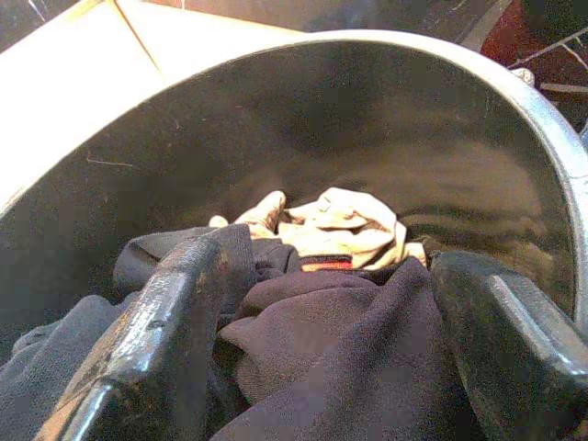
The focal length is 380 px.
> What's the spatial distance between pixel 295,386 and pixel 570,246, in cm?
9.0 centimeters
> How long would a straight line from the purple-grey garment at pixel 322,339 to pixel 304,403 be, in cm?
3.1 centimeters
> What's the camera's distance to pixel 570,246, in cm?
10.9 centimeters
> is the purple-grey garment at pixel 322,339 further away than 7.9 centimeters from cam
yes
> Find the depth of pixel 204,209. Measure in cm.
31.1 centimeters
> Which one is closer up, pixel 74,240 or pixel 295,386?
pixel 295,386
